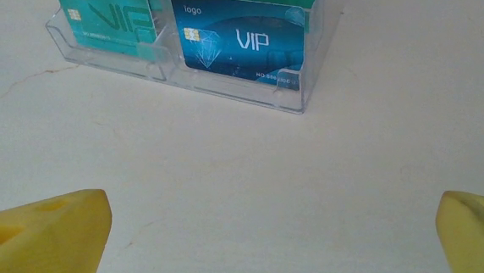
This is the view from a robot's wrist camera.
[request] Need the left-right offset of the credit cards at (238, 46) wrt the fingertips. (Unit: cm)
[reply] It's 2.1 cm to the left.
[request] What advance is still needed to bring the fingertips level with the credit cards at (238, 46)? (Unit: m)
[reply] About 0.121 m.
